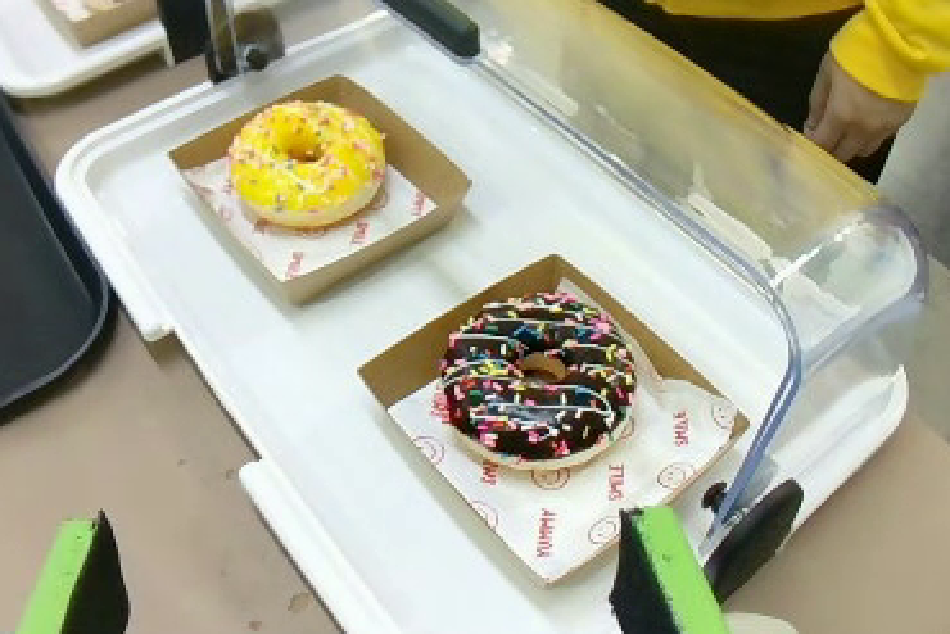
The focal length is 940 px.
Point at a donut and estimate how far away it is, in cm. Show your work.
Position in the image: (537, 376)
Edge pixels: (446, 401), (632, 364)
Size in the image = √((632 − 446)² + (401 − 364)²) = 190 px
Actual size ≈ 9.1 cm
Distance = focal length × actual size / size in the image = 940 × 9.1 / 190 = 45.0 cm
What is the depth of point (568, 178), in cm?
57.0
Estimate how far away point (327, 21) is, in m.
0.658
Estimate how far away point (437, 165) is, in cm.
55.7
